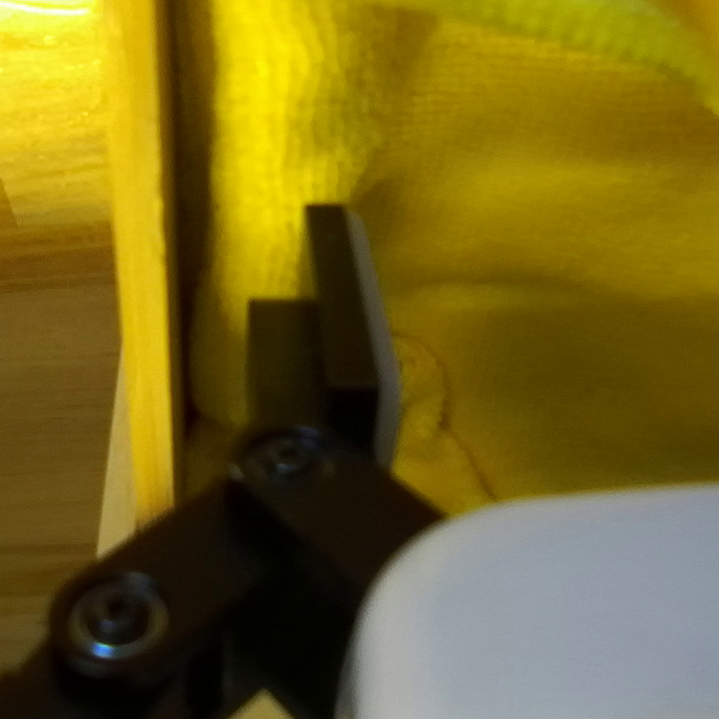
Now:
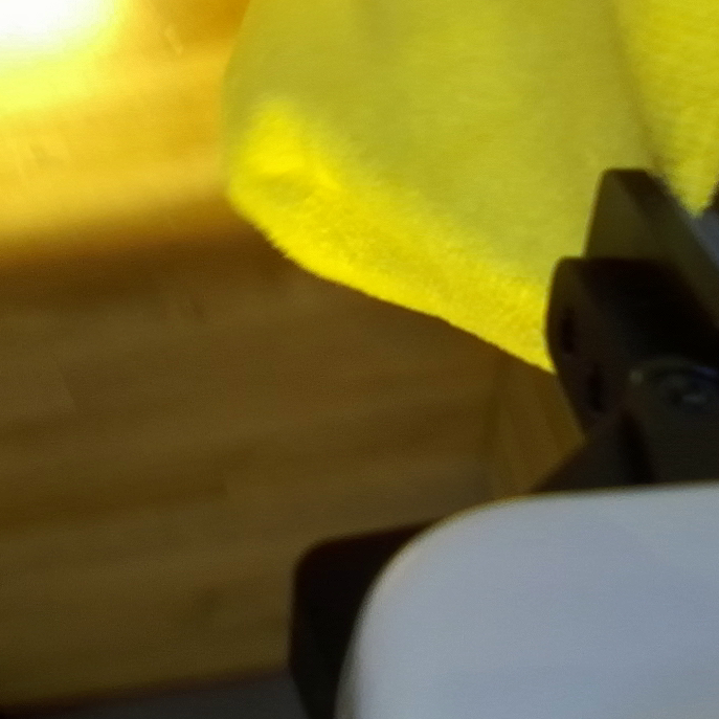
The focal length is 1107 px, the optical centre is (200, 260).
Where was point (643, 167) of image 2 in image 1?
moved
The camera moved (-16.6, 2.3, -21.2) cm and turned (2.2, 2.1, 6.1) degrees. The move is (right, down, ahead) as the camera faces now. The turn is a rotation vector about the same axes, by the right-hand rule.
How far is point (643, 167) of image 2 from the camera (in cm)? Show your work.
In image 1: it moved, so can't triangulate
Estimated depth ~ 14.6 cm
